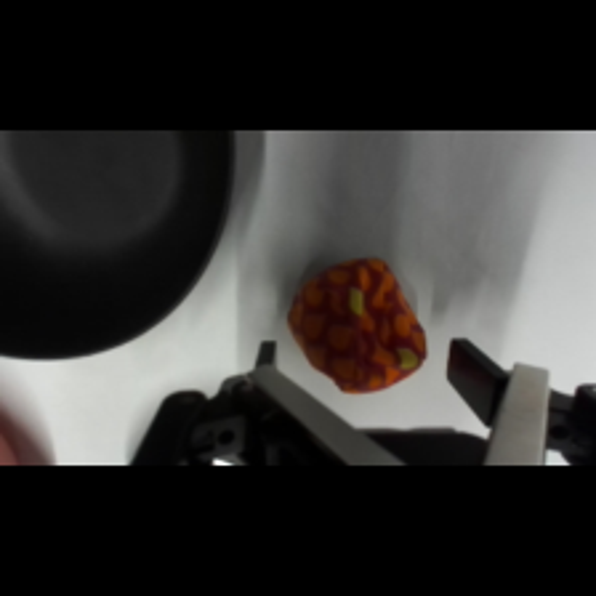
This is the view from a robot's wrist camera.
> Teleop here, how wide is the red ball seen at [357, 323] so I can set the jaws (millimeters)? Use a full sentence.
Measured across, the red ball seen at [357, 323] comes to 52 millimeters.
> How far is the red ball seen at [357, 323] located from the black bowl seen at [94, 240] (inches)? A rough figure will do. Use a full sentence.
Taking depth into account, the red ball seen at [357, 323] and the black bowl seen at [94, 240] are 6 inches apart.
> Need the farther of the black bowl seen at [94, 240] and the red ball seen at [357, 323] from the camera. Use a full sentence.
Of the pair the black bowl seen at [94, 240] and the red ball seen at [357, 323], the one farther out is the black bowl.
